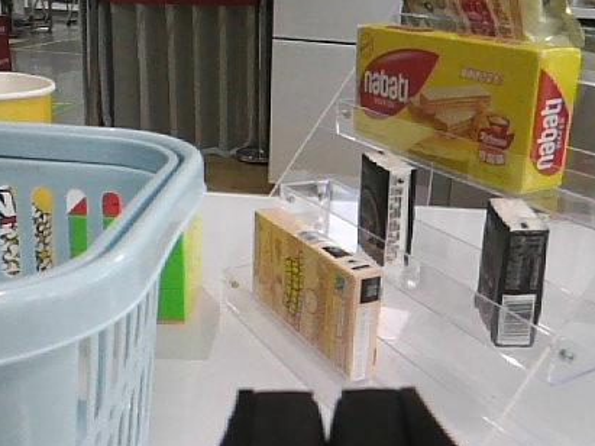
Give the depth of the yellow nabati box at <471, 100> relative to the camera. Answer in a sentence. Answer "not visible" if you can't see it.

Its depth is about 48.3cm.

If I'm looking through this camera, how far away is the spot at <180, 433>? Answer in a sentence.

The spot at <180, 433> sits about 44.6cm away.

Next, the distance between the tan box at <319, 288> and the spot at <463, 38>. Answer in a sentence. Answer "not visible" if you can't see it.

They're about 20.0cm apart.

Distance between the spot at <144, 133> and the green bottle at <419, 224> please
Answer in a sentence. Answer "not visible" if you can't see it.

not visible

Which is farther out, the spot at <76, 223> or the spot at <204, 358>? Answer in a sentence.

That's the spot at <204, 358>.

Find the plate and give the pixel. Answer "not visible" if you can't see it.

not visible

